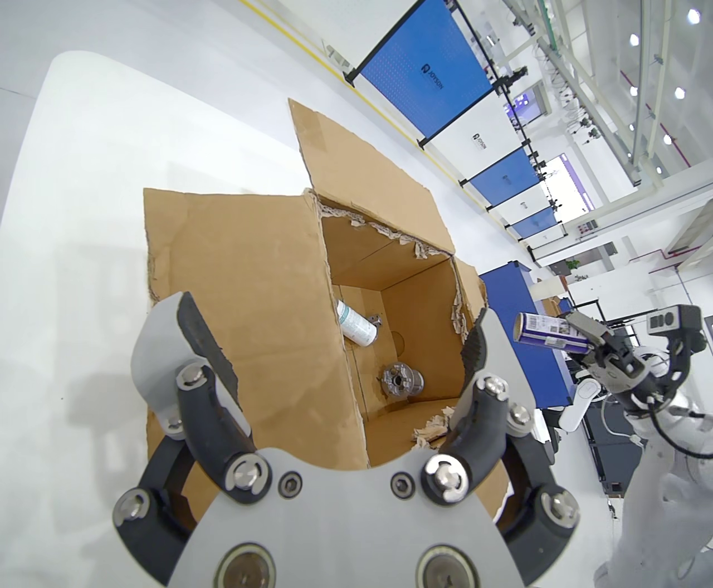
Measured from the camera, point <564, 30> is 4.23 meters away.
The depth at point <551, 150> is 5.17 meters.
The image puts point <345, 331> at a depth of 0.39 meters.
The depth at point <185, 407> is 0.07 meters.
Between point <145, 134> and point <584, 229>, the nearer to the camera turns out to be point <145, 134>.
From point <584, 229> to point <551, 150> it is 1.77 meters.
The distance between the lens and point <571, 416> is 2.03 meters.
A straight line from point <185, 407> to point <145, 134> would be 0.38 meters long.
